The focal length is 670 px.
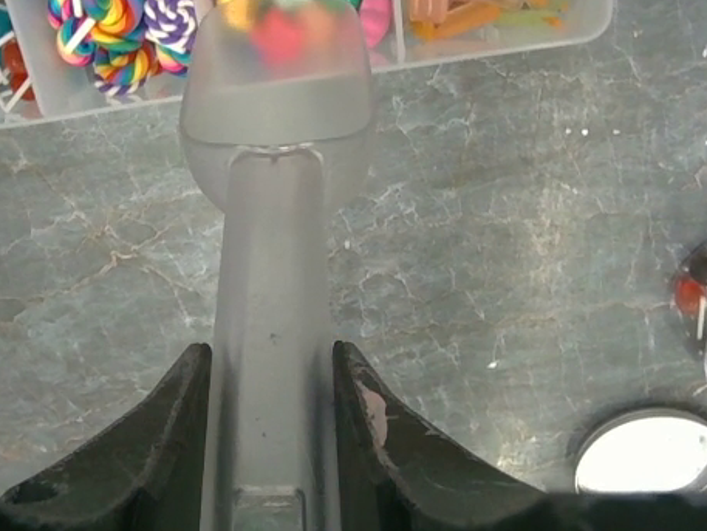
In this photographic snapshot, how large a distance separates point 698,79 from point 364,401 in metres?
0.267

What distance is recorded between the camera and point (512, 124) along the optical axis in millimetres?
314

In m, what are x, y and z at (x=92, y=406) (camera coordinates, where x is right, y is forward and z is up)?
(-0.161, 0.395, -0.087)

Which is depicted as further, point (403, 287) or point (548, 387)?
point (548, 387)

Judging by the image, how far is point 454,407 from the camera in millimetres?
389

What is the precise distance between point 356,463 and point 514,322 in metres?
0.288

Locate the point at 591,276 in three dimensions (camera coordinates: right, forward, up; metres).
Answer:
(0.118, 0.349, -0.005)

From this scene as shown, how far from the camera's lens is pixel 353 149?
17.3 cm

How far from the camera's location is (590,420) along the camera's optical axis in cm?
39.0

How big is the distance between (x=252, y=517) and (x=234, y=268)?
5.1 centimetres

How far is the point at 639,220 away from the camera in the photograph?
335 mm

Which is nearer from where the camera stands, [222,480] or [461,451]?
[461,451]

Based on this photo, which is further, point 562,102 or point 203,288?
point 203,288

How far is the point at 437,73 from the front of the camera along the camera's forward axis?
303mm

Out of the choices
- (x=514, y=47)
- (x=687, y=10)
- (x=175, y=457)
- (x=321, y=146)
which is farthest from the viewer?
(x=687, y=10)

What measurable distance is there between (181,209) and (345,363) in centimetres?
23.2

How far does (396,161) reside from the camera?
322 millimetres

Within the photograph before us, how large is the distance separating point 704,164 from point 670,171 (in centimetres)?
1.4

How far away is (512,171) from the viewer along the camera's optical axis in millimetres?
324

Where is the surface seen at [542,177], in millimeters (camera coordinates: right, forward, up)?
(87, 325, 41)

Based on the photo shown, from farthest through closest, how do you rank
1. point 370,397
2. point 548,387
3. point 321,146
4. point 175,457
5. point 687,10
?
point 548,387 > point 687,10 > point 321,146 > point 370,397 > point 175,457

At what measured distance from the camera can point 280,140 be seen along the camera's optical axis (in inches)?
6.24

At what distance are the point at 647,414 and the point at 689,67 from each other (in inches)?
7.20
